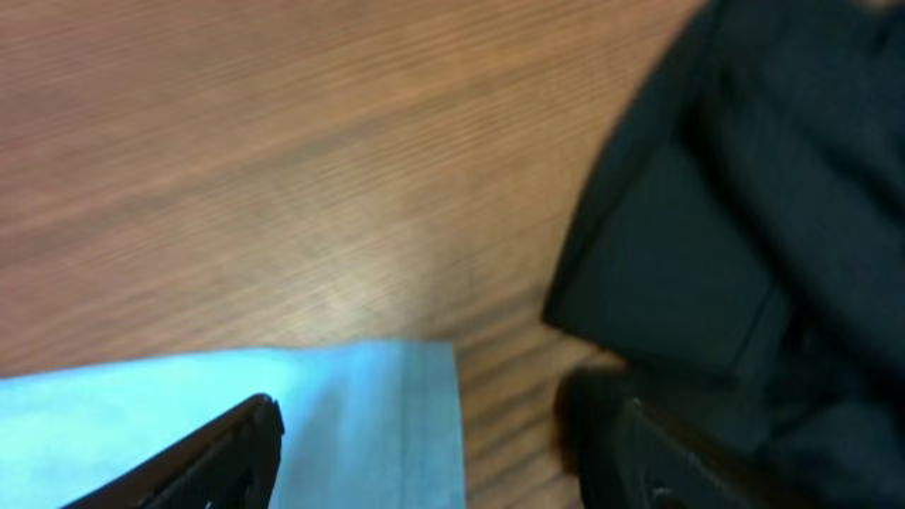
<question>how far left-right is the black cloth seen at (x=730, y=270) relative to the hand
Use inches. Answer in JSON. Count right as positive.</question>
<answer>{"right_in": 4.3}</answer>
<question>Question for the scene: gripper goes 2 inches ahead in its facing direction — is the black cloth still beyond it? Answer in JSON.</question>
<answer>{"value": true}</answer>
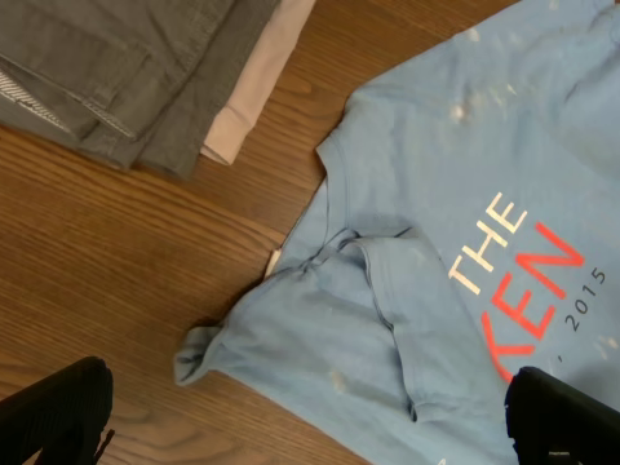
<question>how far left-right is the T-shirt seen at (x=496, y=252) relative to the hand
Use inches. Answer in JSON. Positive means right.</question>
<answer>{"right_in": 6.1}</answer>
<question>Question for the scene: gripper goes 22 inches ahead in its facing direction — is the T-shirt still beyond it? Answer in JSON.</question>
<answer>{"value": false}</answer>
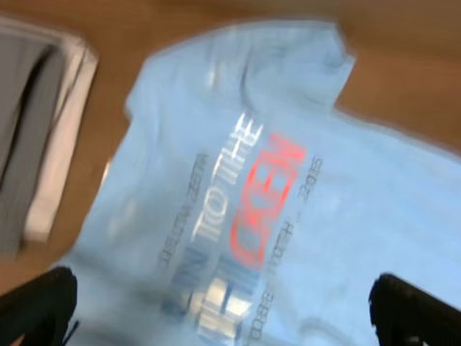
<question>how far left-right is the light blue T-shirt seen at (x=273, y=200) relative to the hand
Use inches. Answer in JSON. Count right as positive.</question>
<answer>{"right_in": 2.4}</answer>
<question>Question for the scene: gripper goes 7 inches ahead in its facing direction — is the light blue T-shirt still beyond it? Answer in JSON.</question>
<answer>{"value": true}</answer>
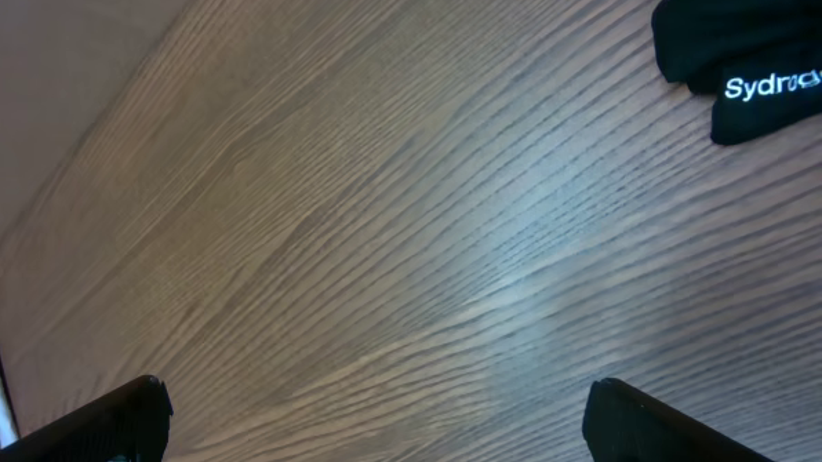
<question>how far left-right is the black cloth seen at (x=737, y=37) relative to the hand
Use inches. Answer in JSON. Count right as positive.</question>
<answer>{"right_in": 6.5}</answer>
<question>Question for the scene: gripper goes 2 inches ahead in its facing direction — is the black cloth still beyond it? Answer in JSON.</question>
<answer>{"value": true}</answer>
